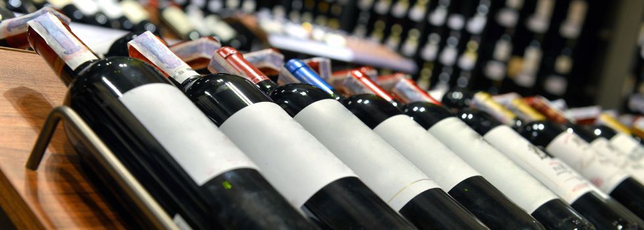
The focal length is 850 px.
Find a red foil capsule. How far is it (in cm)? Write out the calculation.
Position in the image: (241, 64)
Edges: (219, 48), (264, 80)
Size in the image = sqrt((264 - 219)^2 + (80 - 48)^2) = 55 px
True size ≈ 5.0 cm
Depth = focal length * true size / size in the image = 850 * 5.0 / 55 = 77.3 cm
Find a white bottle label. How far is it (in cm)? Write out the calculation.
Position in the image: (365, 153)
Edges: (308, 106), (417, 194)
Size in the image = sqrt((417 - 308)^2 + (194 - 106)^2) = 140 px
True size ≈ 11.1 cm
Depth = focal length * true size / size in the image = 850 * 11.1 / 140 = 67.4 cm
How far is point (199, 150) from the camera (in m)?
0.585
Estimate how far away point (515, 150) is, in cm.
82.7
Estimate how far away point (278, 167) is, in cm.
61.9
